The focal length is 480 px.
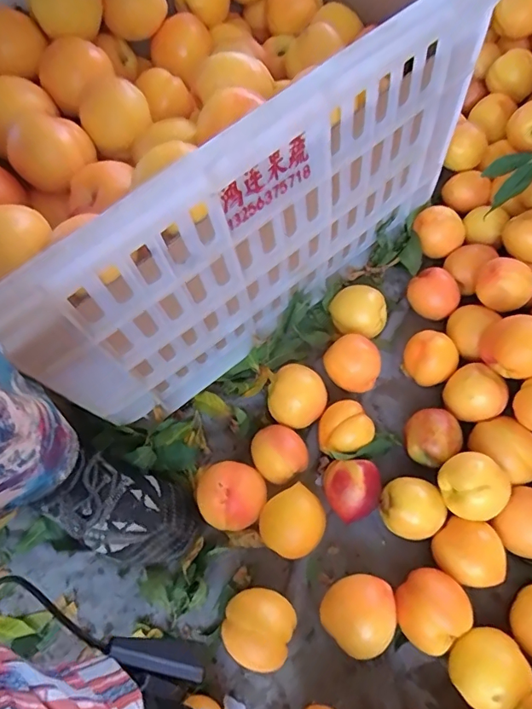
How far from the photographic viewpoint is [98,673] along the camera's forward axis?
29.2 cm

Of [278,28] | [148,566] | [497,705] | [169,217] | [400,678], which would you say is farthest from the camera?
[278,28]

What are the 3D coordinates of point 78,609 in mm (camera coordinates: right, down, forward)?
(-193, 262, 494)

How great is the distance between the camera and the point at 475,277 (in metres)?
0.536

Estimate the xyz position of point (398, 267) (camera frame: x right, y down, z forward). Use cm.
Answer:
(16.8, -11.1, 61.2)

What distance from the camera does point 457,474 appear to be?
0.445 metres

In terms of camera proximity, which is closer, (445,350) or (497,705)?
(497,705)

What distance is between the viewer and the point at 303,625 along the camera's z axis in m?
0.471

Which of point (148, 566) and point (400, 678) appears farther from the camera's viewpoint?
point (148, 566)

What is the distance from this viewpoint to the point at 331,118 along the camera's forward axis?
14.91 inches

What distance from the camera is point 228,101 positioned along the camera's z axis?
1.244ft

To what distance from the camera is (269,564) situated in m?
0.493

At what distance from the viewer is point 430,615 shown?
41.6cm

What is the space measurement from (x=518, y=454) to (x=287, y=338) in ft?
0.902

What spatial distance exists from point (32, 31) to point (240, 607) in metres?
0.571

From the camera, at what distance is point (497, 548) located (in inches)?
17.55

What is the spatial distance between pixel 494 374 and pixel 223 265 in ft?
0.988

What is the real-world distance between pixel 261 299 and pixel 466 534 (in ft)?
0.997

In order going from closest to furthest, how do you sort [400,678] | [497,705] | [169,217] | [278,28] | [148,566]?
1. [169,217]
2. [497,705]
3. [400,678]
4. [148,566]
5. [278,28]

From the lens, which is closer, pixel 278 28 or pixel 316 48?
pixel 316 48

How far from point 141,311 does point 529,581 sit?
0.435 m

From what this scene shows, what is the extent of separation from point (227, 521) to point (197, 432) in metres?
0.115

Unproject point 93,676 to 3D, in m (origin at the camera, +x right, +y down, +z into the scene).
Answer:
(-0.103, 0.192, 0.288)
